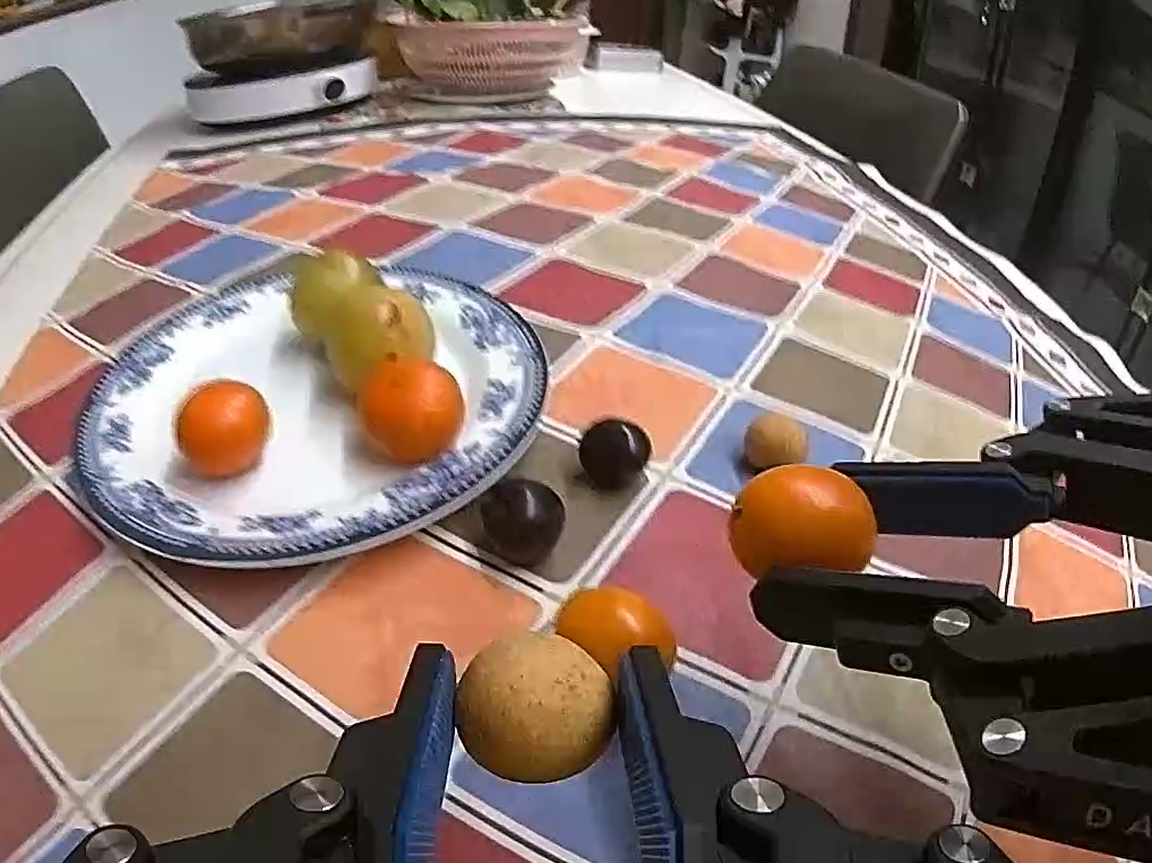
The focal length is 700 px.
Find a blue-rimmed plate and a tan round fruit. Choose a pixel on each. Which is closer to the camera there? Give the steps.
Blue-rimmed plate: pixel (319, 493), depth: about 25.7 cm
Tan round fruit: pixel (533, 702), depth: about 11.1 cm
Depths: 11.1 < 25.7
Closer to the camera: tan round fruit
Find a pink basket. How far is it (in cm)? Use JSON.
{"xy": [452, 54], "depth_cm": 67.3}
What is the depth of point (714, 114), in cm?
78.6
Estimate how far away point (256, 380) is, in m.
0.312
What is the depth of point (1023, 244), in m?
1.236
